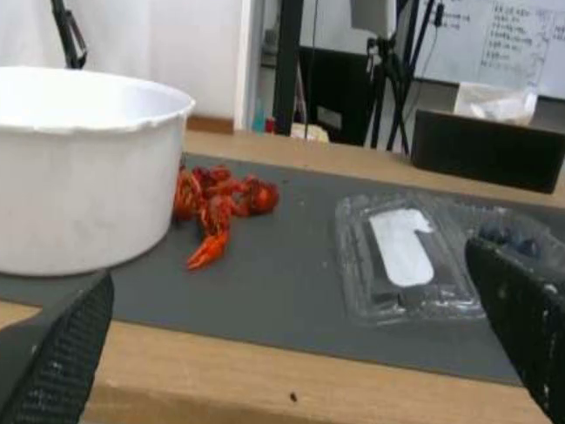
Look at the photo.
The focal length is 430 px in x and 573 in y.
the spot at 225,30 z-depth: 76.7 centimetres
camera depth of the spot at 542,392: 9.3 centimetres
range to the spot at 34,91: 41.7 centimetres
the spot at 483,37 observed depth: 258.1 centimetres
